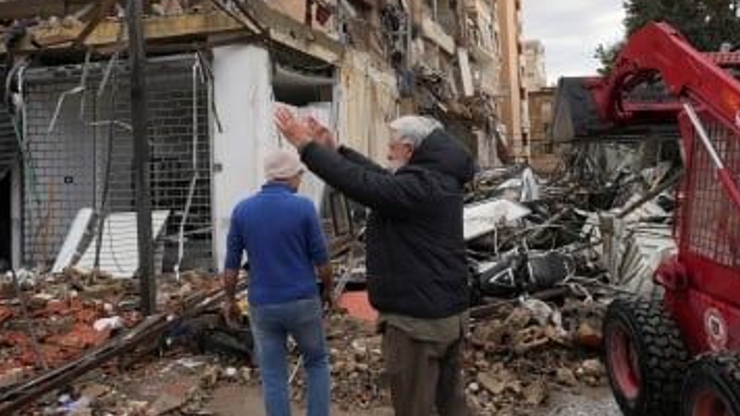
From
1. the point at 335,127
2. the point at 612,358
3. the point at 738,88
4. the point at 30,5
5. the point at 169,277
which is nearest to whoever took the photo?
the point at 738,88

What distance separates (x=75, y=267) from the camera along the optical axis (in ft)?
31.4

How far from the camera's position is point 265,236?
12.1 ft

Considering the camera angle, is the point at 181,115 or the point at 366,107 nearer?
the point at 181,115

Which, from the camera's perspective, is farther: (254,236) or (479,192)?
(479,192)

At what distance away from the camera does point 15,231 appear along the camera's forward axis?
11054 millimetres

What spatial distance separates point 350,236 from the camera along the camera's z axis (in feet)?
33.1

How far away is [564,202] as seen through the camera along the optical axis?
10.8 meters

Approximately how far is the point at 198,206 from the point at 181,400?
230 inches

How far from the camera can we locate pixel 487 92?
3812 centimetres

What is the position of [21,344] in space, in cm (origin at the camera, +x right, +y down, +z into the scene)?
(-291, 114, 622)

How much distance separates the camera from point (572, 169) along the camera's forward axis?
13.9m

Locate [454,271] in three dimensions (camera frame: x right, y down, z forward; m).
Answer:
(0.35, 0.26, 2.90)

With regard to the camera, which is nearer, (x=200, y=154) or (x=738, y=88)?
(x=738, y=88)

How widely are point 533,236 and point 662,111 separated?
3.63 m

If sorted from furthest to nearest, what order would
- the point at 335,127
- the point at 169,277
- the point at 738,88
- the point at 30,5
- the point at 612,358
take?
the point at 30,5 → the point at 335,127 → the point at 169,277 → the point at 612,358 → the point at 738,88

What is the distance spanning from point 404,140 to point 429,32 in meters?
25.5

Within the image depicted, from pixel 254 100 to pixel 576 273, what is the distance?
491cm

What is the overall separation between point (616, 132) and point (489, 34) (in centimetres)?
3701

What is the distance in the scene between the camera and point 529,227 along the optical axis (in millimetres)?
9100

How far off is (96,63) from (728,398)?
32.5 ft

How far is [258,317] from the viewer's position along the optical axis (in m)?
3.72

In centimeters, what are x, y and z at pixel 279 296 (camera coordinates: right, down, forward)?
(-45, 45, 367)
